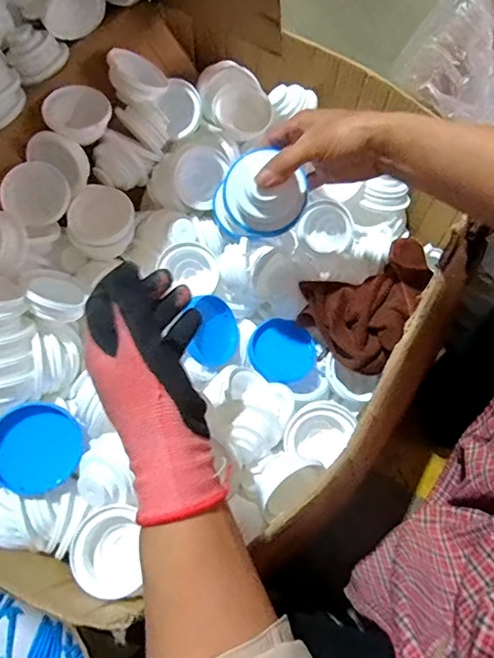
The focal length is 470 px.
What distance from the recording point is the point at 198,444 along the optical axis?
0.277 meters

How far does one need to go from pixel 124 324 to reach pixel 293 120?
0.262m

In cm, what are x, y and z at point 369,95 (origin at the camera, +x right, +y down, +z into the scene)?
(14.6, -28.1, 55.9)

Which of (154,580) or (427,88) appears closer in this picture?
(154,580)

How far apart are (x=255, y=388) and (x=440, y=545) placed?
27.6 centimetres

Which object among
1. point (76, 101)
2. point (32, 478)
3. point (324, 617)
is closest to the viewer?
point (32, 478)

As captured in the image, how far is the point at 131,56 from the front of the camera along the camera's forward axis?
1.848 feet

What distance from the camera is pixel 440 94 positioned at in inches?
21.17

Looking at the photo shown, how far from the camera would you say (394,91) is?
535 millimetres

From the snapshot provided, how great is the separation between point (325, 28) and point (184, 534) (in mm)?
1289

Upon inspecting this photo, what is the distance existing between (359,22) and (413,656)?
129.2 centimetres

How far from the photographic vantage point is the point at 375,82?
54.4 cm

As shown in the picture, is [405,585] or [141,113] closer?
[405,585]

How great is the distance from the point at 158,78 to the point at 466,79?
1.218ft

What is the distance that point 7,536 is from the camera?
1.367 feet

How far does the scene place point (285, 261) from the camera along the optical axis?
0.553 metres

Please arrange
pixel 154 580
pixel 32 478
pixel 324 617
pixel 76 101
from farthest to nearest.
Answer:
pixel 324 617 > pixel 76 101 > pixel 32 478 > pixel 154 580

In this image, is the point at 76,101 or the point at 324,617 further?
the point at 324,617

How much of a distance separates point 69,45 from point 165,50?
11.8cm

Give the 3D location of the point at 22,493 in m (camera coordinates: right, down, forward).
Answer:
(-0.202, 0.149, 0.420)

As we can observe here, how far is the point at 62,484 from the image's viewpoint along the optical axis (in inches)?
17.33

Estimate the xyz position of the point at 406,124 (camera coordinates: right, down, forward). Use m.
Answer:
(0.128, -0.165, 0.374)

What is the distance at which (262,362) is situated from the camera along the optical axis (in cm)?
55.8
